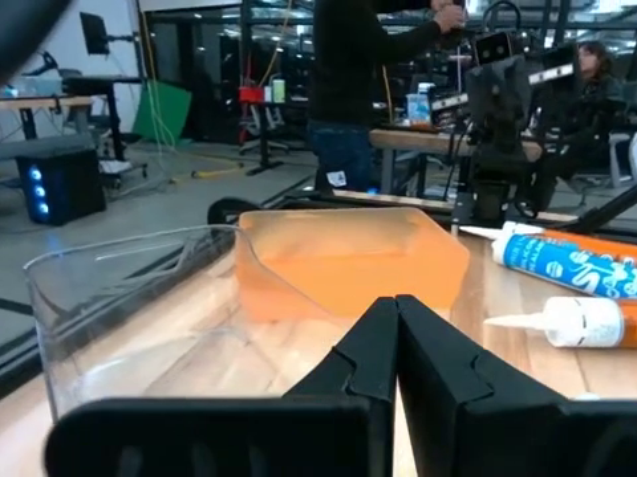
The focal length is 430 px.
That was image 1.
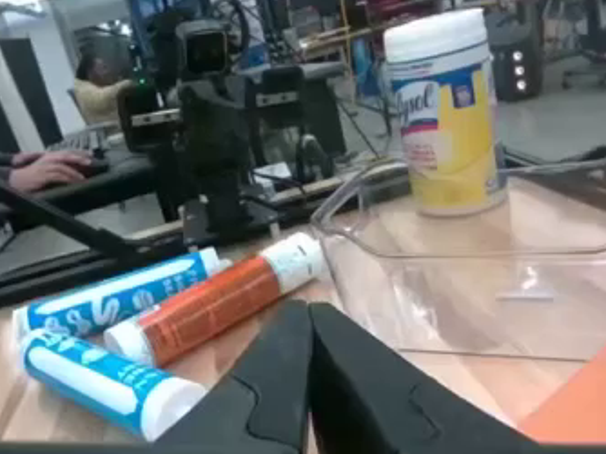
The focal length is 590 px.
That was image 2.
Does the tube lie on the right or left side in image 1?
Right
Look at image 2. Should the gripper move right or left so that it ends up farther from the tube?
Right
